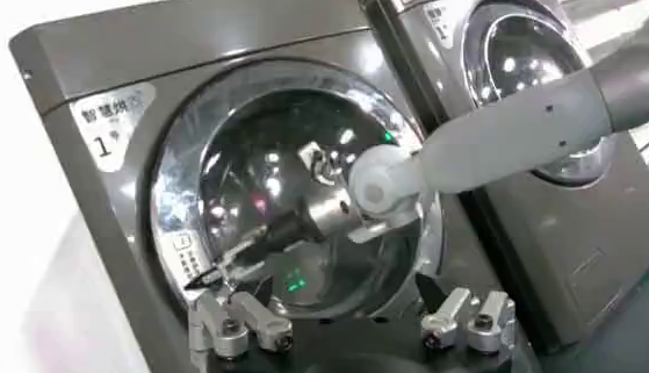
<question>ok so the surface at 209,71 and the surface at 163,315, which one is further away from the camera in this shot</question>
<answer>the surface at 209,71</answer>
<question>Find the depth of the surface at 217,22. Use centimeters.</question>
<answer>approx. 72.0 centimetres</answer>
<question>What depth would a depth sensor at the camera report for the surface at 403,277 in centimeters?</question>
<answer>approx. 69.5 centimetres</answer>
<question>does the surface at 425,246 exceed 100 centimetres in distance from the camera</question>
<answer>no</answer>
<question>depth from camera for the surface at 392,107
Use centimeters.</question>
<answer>approx. 77.7 centimetres</answer>
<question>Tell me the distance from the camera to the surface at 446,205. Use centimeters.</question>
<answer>approx. 77.4 centimetres</answer>
